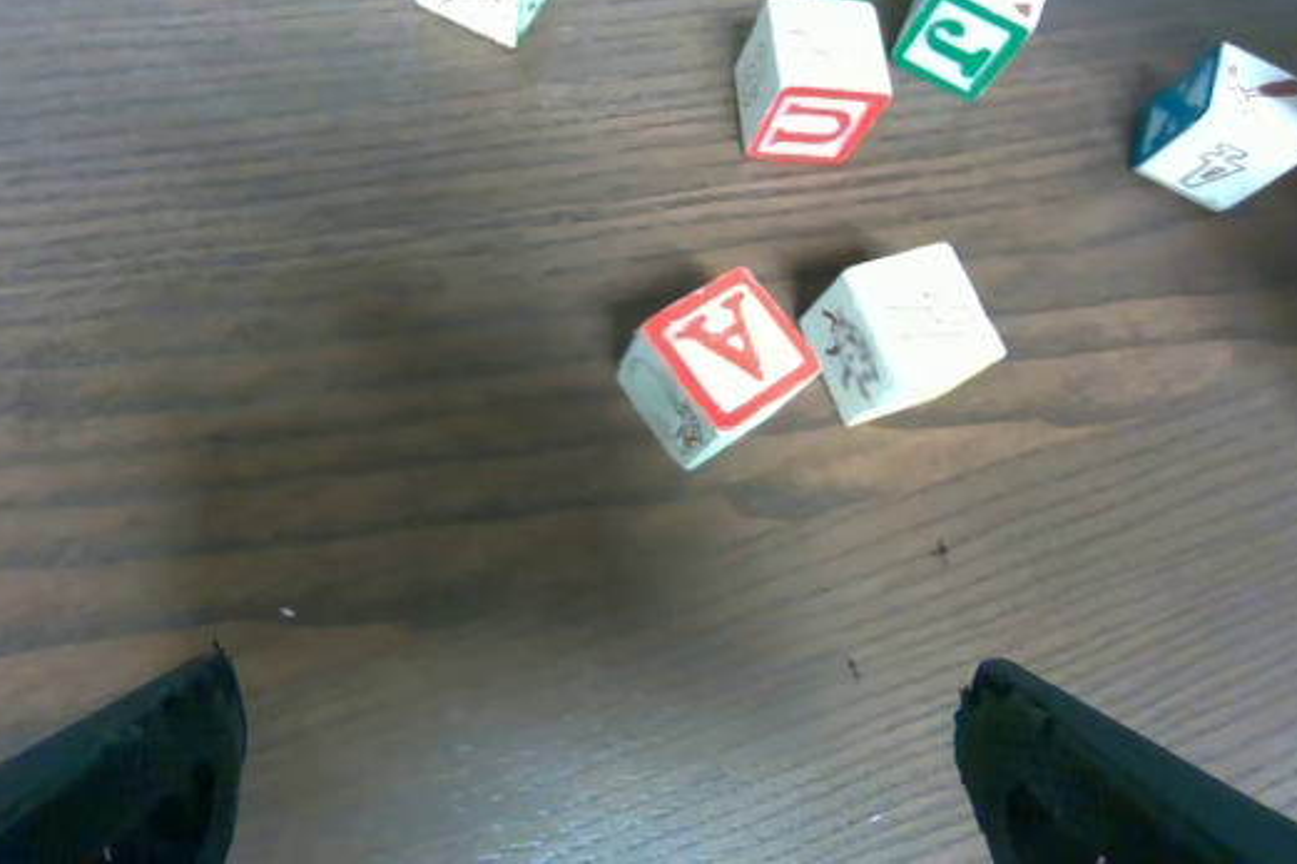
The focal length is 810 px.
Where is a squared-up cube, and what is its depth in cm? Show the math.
Position in the image: (723, 362)
Opposite edges: (643, 414), (783, 315)
Size in the image = √((783 − 643)² + (414 − 315)²) = 171 px
True size ≈ 3.9 cm
Depth = focal length × true size ÷ size in the image = 810 × 3.9 ÷ 171 = 18.5 cm
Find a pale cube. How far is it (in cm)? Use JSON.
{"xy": [972, 26], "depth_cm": 22.8}
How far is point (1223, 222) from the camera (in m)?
0.253
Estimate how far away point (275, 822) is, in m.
0.157
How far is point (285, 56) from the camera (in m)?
0.212
